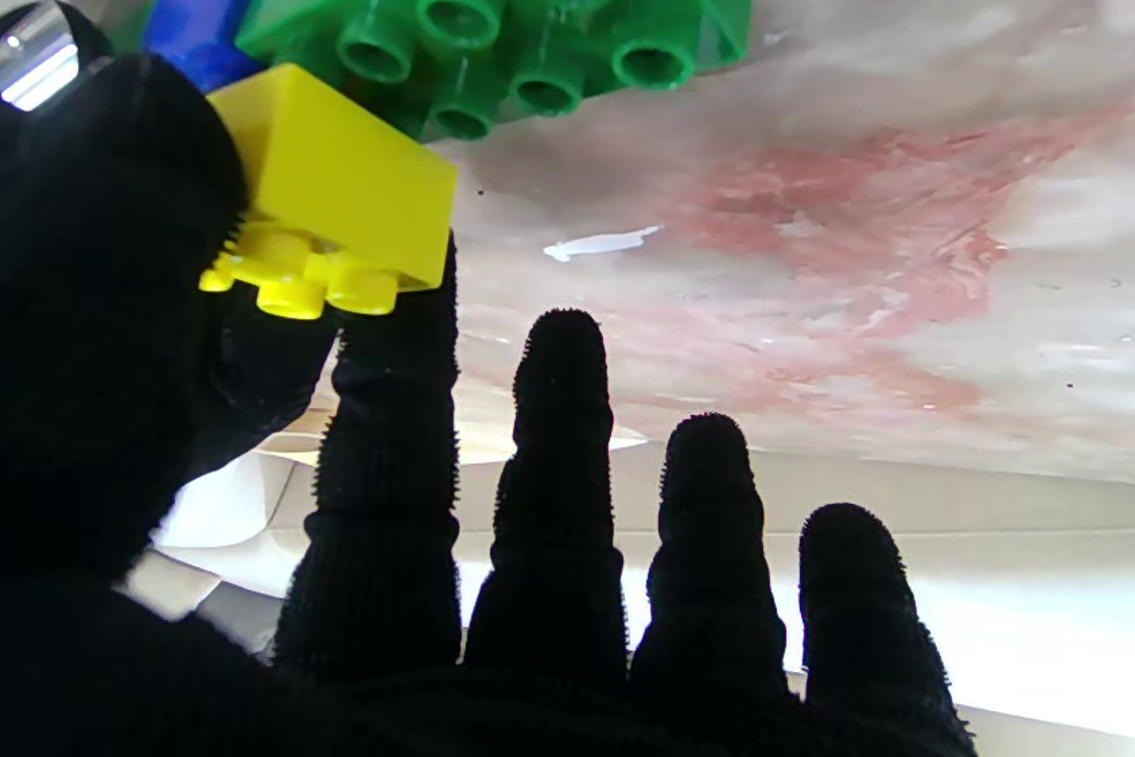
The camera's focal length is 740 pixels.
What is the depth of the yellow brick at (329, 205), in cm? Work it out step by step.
True span ≈ 3.0 cm
Opposite edges: (326, 306), (334, 89)
Apparent span = sqrt((334 - 326)^2 + (306 - 89)^2) = 217 px
Distance = focal length * true span / apparent span = 740 * 3.0 / 217 = 10.2 cm
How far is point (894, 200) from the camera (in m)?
0.150
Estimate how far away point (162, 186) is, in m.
0.070
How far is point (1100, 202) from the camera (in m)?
0.137
